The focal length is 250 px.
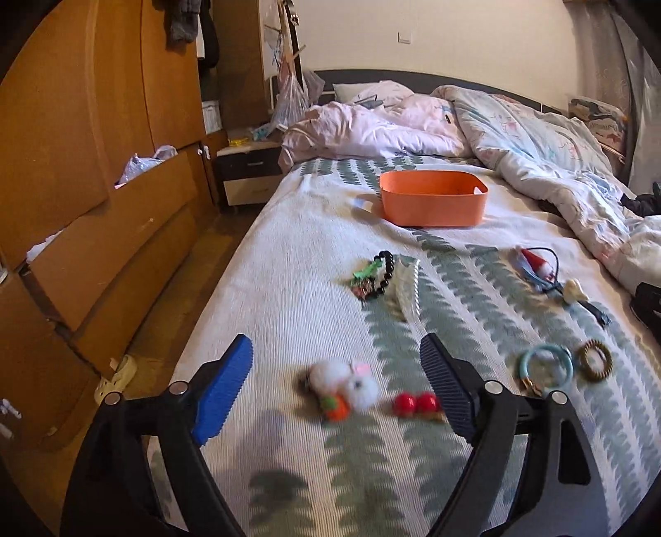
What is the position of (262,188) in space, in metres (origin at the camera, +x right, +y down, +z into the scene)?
(-0.416, -0.482, 1.444)

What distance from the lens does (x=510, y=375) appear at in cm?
19.0

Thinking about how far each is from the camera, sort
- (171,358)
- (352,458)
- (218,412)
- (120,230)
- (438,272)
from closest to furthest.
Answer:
(218,412)
(352,458)
(438,272)
(120,230)
(171,358)

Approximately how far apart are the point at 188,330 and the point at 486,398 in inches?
38.10

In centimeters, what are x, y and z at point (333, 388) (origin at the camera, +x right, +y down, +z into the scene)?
(0.1, 8.8, 17.3)

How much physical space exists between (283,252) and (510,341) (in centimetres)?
32.9

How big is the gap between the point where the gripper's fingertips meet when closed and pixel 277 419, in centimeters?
10.8

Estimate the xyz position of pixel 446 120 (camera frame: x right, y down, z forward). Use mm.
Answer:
(491, -636, 878)

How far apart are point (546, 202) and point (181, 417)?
2.469ft

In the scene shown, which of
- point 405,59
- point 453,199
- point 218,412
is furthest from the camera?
point 405,59

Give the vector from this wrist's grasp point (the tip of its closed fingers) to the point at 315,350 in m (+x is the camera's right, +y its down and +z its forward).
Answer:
(-0.016, 0.043, 0.104)

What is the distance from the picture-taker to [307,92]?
1137 mm

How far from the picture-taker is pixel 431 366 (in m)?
0.097

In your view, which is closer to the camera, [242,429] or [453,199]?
[242,429]

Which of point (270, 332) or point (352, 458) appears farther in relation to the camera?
point (270, 332)

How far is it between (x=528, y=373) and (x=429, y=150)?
0.830 metres

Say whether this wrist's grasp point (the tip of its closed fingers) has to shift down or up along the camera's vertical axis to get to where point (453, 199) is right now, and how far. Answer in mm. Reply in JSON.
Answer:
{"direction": "up", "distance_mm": 148}

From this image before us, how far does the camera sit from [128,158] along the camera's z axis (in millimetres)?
707

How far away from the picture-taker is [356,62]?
123.0cm

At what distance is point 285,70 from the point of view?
1.007 metres

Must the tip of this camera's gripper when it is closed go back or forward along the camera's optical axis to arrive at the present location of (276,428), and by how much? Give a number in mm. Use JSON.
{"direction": "forward", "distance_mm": 41}

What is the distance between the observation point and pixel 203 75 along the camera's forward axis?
1211 millimetres

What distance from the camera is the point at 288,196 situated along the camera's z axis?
0.592 metres

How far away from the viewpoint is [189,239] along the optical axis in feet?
3.408

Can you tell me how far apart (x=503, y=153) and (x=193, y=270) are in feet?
4.528

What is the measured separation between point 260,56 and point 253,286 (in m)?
1.605

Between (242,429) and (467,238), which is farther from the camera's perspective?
(467,238)
